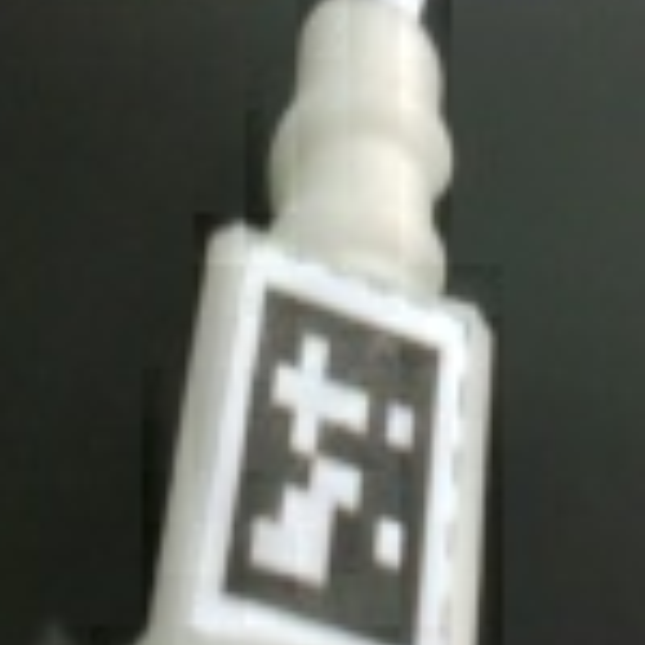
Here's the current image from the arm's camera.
Quick one: depth of the spot at pixel x=293, y=416, in m? Format: JSON

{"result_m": 0.110}

At what distance from the camera does the spot at pixel x=441, y=29 appear, in m? Format: JSON

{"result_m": 0.156}

Is it the spot at pixel x=603, y=319 or the spot at pixel x=403, y=435 that's closer to the camera? Format: JSON

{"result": "spot at pixel x=403, y=435"}

